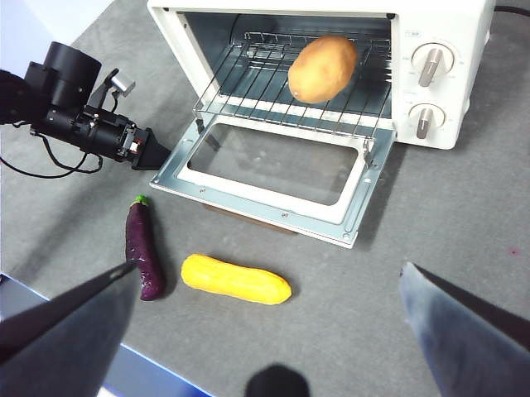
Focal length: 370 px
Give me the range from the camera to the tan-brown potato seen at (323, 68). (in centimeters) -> 40.9 centimeters.
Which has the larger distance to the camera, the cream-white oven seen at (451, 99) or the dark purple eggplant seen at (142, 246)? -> The dark purple eggplant.
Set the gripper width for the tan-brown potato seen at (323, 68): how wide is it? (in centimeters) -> 6.4 centimeters.
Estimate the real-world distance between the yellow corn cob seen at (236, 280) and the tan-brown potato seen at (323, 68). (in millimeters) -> 253 millimeters.
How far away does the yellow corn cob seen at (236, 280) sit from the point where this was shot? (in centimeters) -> 41.3 centimeters.
